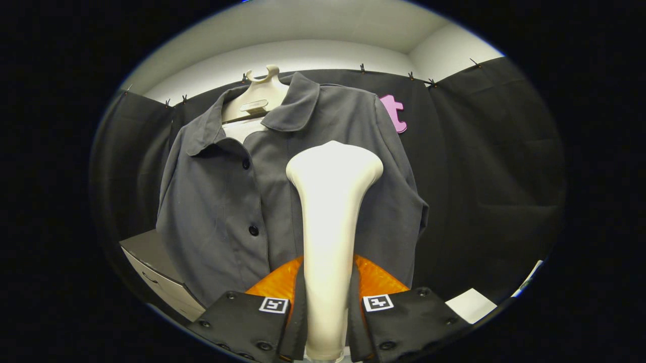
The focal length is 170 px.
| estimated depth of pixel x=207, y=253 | 7.5 in. |
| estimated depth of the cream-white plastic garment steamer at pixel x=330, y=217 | 4.6 in. |
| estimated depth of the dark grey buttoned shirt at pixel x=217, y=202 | 7.9 in. |
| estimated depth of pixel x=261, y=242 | 7.5 in. |
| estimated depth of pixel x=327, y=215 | 4.6 in. |
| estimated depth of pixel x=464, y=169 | 28.1 in. |
